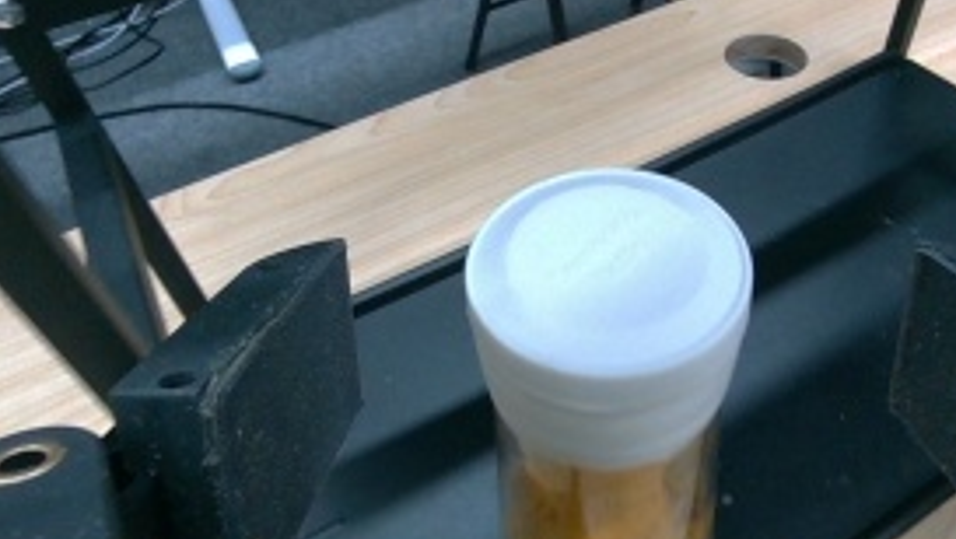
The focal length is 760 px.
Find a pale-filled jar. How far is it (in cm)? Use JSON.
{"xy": [611, 260], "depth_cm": 14.9}
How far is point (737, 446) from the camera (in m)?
0.276
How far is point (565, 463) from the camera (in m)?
0.160
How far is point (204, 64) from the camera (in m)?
1.631
